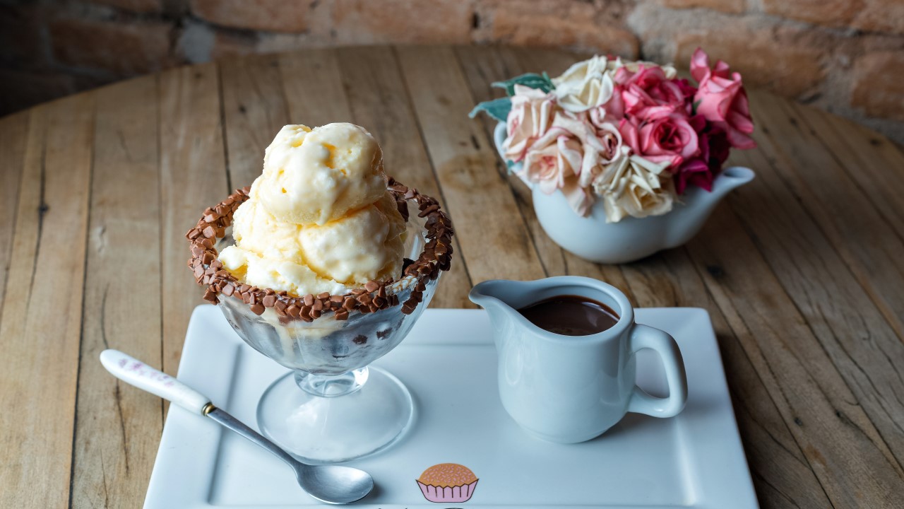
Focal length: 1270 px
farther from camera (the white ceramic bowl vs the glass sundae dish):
white ceramic bowl
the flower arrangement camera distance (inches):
26.1
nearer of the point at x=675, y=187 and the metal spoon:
metal spoon
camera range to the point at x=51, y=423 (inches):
23.2
